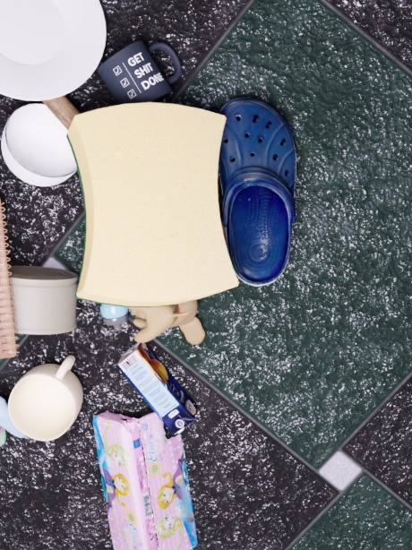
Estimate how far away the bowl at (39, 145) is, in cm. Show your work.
Opposite edges: (38, 103), (38, 186)
Actual size across the view ~ 11.3 cm
Size in the image = 186 - 103 = 83 px
Focal length ~ 820 px
Distance = focal length * actual size / size in the image = 820 * 11.3 / 83 = 111.6 cm
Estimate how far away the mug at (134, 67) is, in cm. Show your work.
Opposite edges: (97, 70), (182, 70)
Actual size across the view ~ 11.3 cm
Size in the image = 182 - 97 = 85 px
Distance = focal length * actual size / size in the image = 820 * 11.3 / 85 = 109.0 cm
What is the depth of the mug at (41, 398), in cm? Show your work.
Opposite edges: (45, 363), (45, 442)
Actual size across the view ~ 11.2 cm
Size in the image = 442 - 363 = 79 px
Distance = focal length * actual size / size in the image = 820 * 11.2 / 79 = 116.3 cm
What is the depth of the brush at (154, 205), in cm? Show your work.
Opposite edges: (152, 101), (152, 306)
Actual size across the view ~ 26.1 cm
Size in the image = 306 - 101 = 205 px
Distance = focal length * actual size / size in the image = 820 * 26.1 / 205 = 104.4 cm
